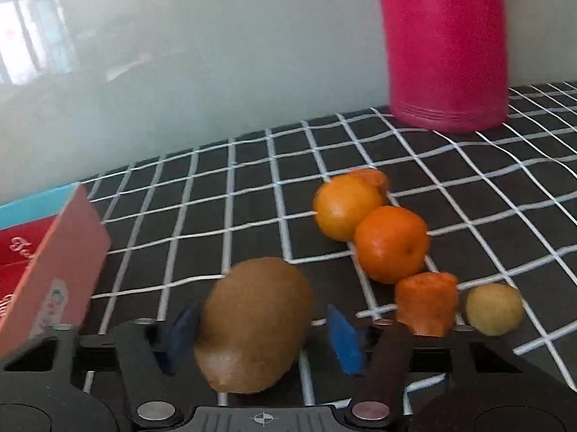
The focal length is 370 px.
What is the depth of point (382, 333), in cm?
9.4
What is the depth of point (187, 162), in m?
0.36
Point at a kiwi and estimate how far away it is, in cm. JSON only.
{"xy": [257, 315], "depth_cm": 13.0}
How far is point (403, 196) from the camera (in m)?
0.24
